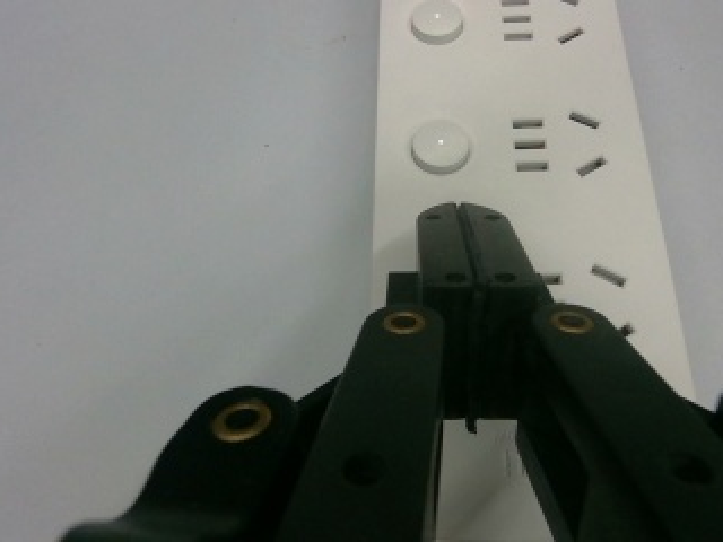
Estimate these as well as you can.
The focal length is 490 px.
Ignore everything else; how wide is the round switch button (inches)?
about 0.6 inches
